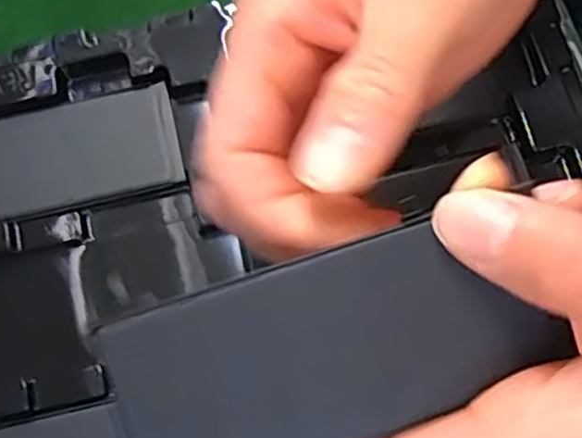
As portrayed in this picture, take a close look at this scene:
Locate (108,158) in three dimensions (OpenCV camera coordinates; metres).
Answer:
(-0.072, -0.024, 0.279)

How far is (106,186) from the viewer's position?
0.902ft

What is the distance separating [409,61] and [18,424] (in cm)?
18.7

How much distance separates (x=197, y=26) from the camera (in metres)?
0.28

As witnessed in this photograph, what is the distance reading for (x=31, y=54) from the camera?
29.0cm

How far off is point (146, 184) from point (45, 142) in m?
0.04

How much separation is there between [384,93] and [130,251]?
0.480 feet

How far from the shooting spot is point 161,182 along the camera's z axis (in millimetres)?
275

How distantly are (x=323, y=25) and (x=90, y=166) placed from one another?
0.452 ft

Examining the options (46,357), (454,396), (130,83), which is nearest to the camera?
(454,396)

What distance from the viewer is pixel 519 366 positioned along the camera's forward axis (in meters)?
0.16

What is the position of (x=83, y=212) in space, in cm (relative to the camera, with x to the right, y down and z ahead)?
(-8.1, -0.3, 27.4)

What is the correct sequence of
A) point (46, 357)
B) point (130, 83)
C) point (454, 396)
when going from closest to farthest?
point (454, 396) < point (46, 357) < point (130, 83)

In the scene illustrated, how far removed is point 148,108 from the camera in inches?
11.11

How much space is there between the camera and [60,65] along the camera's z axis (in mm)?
282

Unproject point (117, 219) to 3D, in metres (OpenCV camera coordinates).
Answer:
(-0.067, 0.000, 0.275)

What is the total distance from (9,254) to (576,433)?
21.0cm

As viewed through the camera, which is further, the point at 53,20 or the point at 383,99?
the point at 53,20

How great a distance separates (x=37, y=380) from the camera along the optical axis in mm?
254

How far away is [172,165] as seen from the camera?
10.88 inches

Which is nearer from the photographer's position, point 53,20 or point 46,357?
point 46,357

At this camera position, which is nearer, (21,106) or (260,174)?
(260,174)
